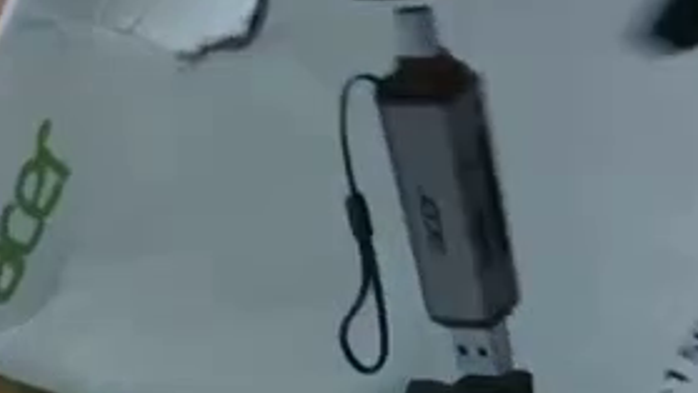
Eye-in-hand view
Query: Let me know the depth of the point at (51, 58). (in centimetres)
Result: About 7.9 centimetres from the camera.
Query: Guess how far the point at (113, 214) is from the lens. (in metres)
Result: About 0.080 metres.
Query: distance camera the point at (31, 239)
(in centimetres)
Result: It's 7.6 centimetres away.
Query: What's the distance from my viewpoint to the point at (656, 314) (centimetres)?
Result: Around 11.6 centimetres.
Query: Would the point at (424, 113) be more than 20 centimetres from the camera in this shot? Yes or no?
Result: No
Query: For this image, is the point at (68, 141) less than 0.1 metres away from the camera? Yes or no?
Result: Yes
